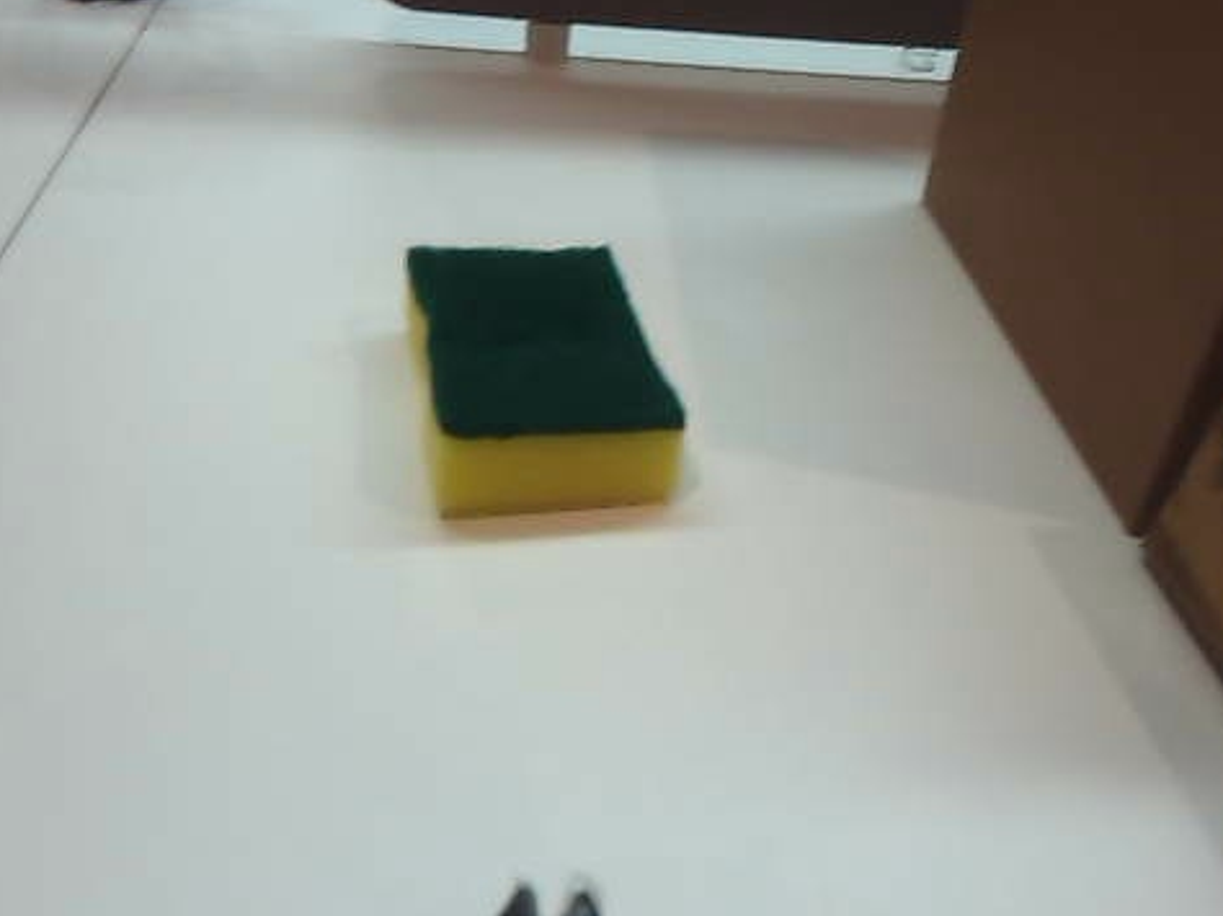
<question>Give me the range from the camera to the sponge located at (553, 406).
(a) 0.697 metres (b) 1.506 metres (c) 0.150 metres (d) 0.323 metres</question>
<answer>d</answer>
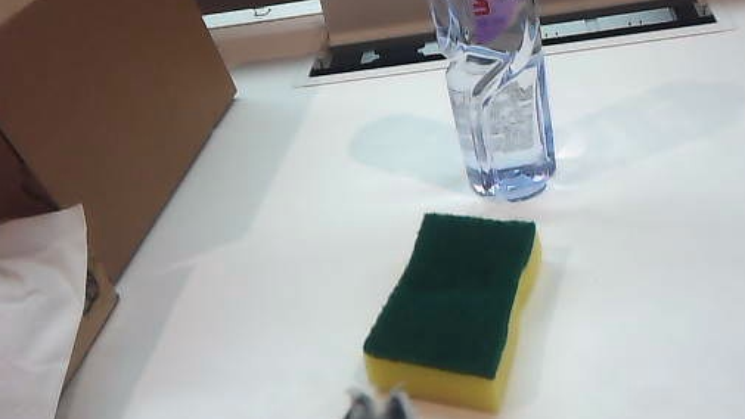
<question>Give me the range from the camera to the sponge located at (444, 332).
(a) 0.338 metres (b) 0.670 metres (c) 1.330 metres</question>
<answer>a</answer>
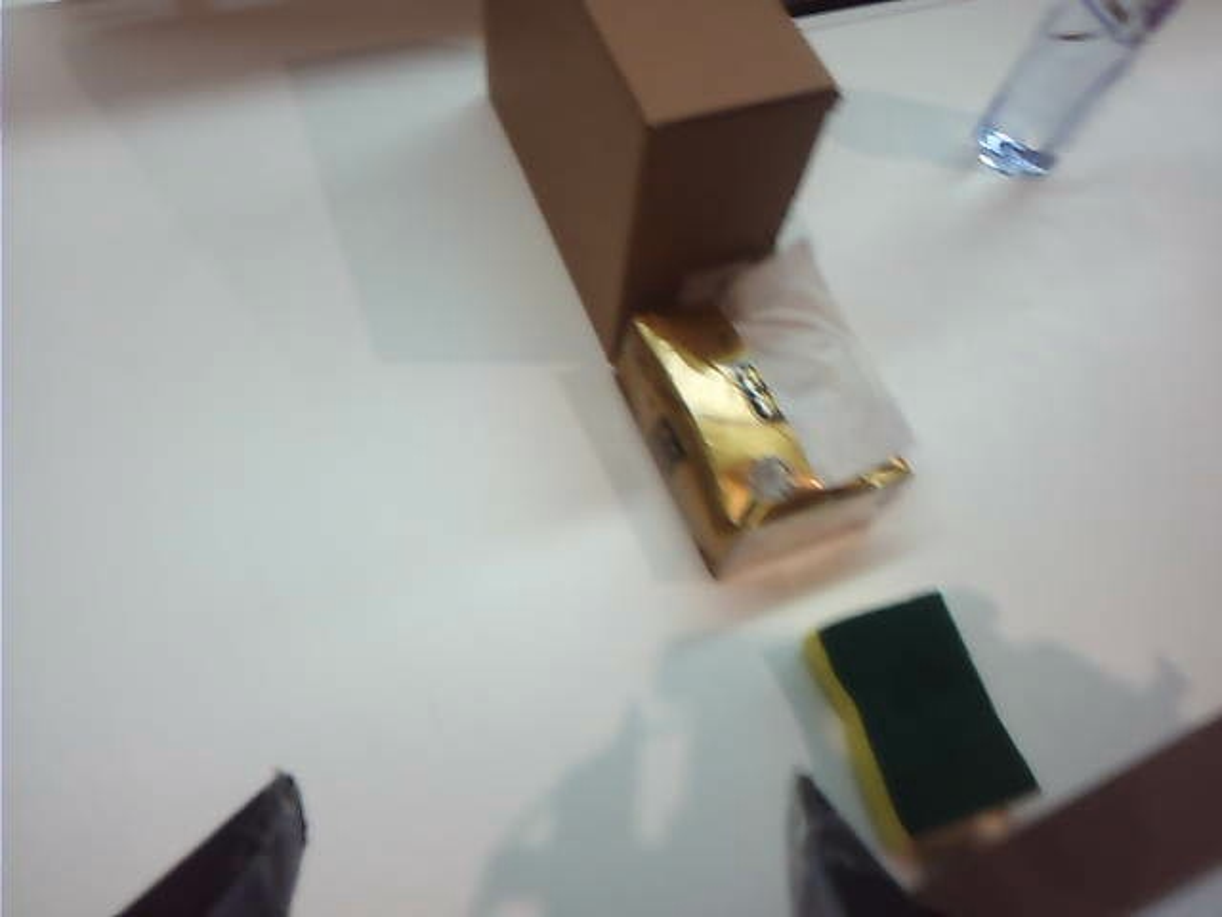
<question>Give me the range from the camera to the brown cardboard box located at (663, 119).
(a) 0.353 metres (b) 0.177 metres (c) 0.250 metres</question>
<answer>a</answer>
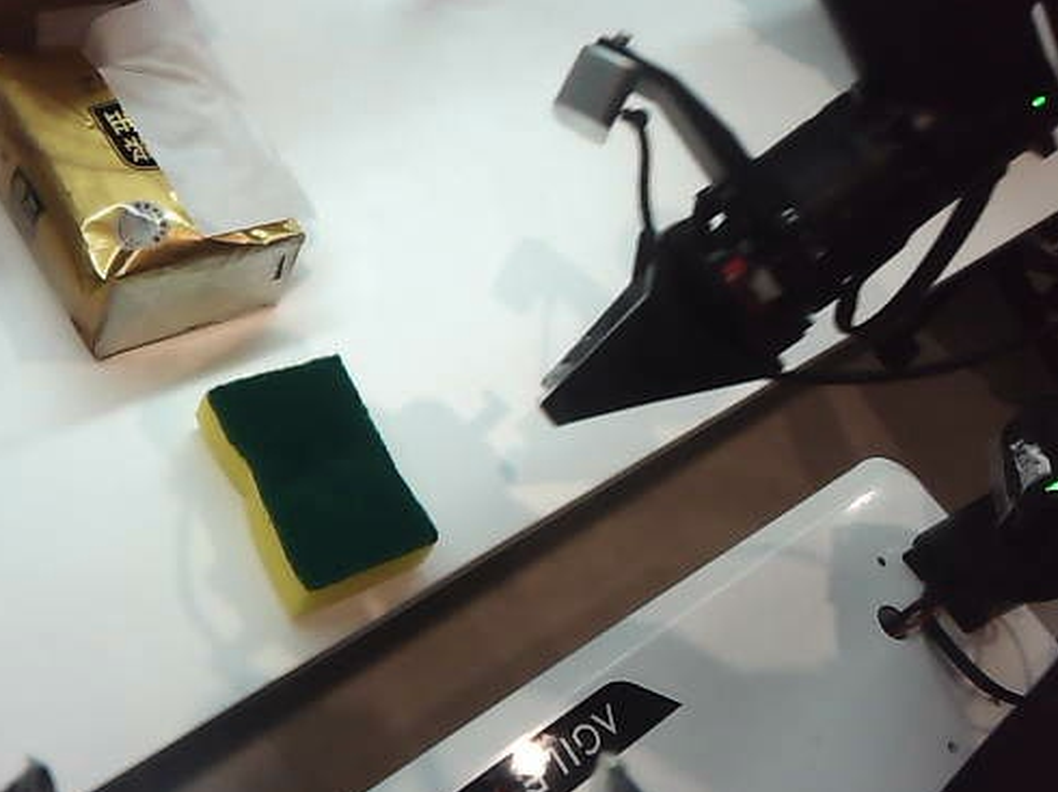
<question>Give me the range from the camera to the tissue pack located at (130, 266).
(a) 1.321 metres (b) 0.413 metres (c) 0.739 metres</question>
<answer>b</answer>
